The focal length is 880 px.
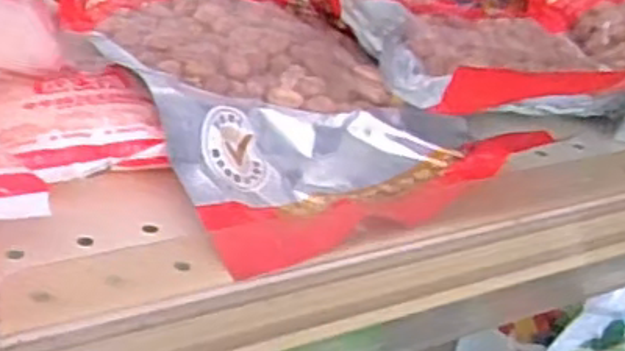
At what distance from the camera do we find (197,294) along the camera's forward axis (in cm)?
28.4

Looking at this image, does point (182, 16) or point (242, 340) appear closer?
point (242, 340)

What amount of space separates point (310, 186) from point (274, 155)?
2.1 cm

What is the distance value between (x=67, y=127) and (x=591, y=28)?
310mm

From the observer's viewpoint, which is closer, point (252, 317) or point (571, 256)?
point (252, 317)

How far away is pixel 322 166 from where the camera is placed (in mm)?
371

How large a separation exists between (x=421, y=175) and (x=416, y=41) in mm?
61

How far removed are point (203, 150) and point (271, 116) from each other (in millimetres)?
54

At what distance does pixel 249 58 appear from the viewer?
1.270 feet

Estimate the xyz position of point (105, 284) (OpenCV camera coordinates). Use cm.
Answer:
(-6.6, 3.5, 27.6)

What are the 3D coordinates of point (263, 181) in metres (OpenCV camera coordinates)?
(-0.019, 0.002, 0.344)

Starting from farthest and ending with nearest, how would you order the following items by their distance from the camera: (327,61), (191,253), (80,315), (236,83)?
(327,61)
(236,83)
(191,253)
(80,315)

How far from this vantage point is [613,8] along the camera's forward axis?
0.506 m

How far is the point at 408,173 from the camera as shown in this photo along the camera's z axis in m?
0.375

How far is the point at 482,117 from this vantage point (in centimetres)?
44.0

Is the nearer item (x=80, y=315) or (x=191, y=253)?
(x=80, y=315)

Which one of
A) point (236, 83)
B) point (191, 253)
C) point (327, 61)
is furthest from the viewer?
point (327, 61)

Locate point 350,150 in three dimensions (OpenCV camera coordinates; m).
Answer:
(0.016, -0.011, 0.380)

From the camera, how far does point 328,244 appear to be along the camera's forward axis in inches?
12.48

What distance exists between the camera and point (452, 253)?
0.349 meters

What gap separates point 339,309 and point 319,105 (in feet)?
0.331

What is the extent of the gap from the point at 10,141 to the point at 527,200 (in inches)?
8.14

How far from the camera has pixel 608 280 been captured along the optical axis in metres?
0.430
